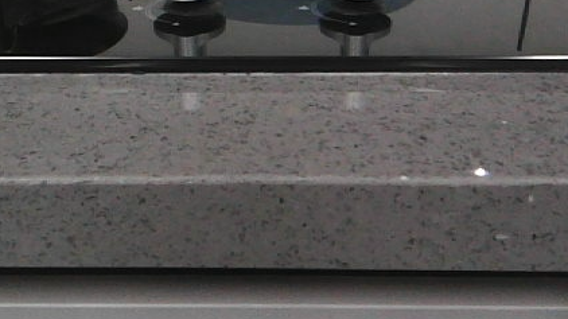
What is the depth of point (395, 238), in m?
0.24
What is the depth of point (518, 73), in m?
0.31
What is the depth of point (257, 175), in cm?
23.5
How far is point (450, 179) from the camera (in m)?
0.23
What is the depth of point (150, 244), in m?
0.24
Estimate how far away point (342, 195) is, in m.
0.23
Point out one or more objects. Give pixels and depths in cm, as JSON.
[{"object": "black glass cooktop", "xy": [446, 12], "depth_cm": 83.5}]
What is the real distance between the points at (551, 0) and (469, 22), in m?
0.10
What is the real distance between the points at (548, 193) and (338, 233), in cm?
7.5
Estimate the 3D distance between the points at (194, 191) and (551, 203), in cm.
12.7
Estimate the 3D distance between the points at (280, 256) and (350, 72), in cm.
10.2
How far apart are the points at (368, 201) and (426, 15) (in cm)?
63.6
